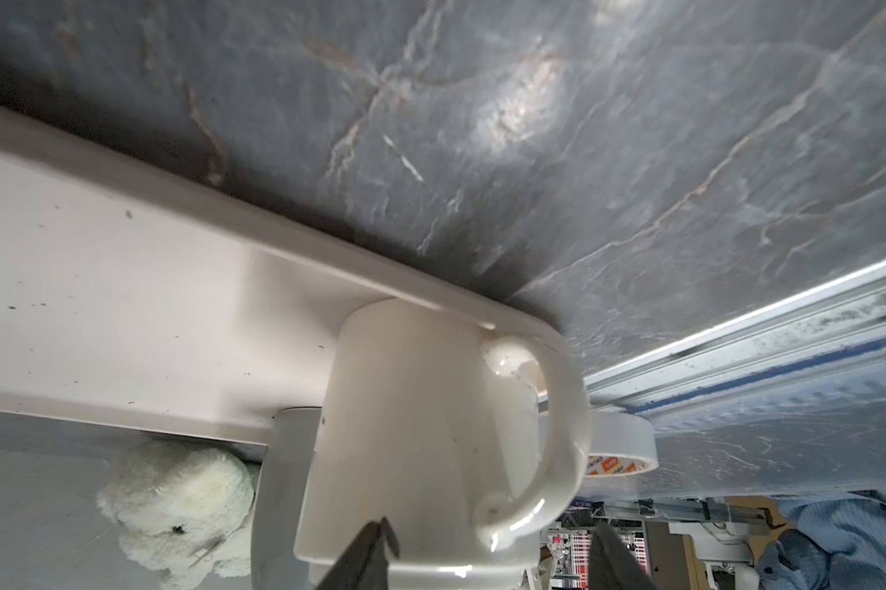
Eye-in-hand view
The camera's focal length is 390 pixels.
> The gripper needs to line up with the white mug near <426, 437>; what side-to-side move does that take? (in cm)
1.7 to the left
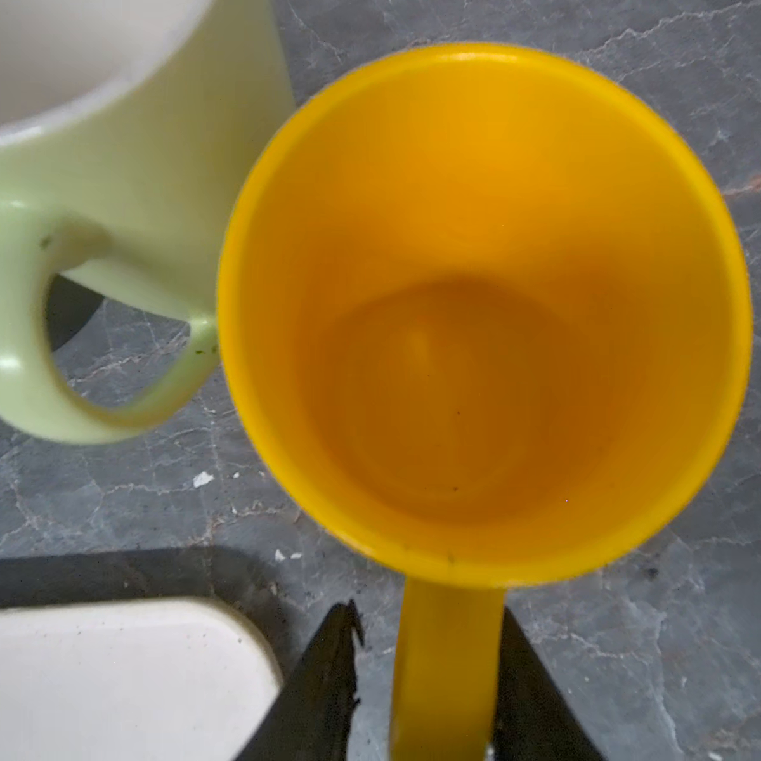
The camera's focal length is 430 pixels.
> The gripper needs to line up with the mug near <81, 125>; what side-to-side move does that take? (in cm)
4.9 to the left
